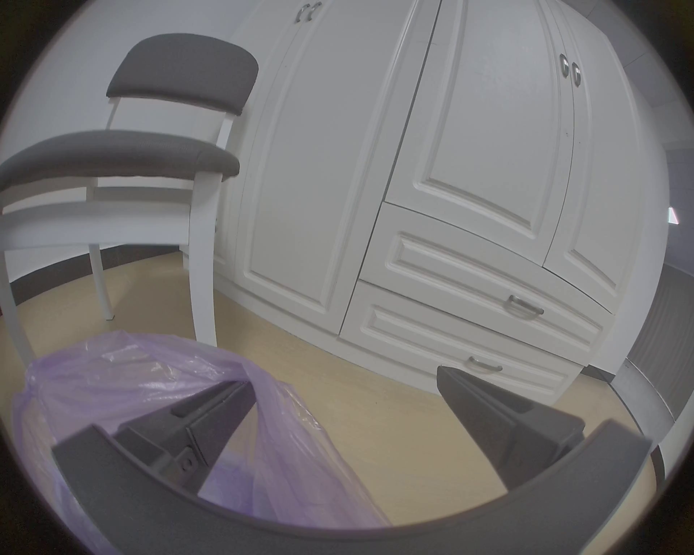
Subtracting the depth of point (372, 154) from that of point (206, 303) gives -17.9 centimetres.
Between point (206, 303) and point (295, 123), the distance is 46.6 centimetres.
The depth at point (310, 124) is 37.1 centimetres.
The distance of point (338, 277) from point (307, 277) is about 8.7 centimetres.
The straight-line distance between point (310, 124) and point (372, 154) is 18.0 centimetres.
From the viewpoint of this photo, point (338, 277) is 45.9 centimetres away.
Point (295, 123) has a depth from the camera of 37.9 centimetres.
